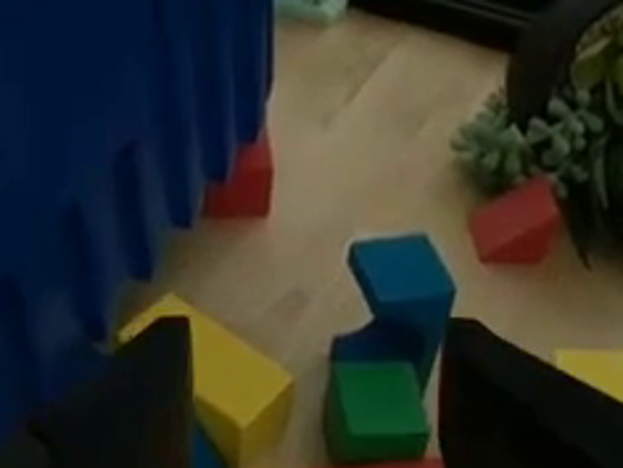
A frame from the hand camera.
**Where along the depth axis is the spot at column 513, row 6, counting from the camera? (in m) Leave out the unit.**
0.566

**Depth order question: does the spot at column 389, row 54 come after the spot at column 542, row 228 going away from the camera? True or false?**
true

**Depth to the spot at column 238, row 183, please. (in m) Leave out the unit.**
0.394

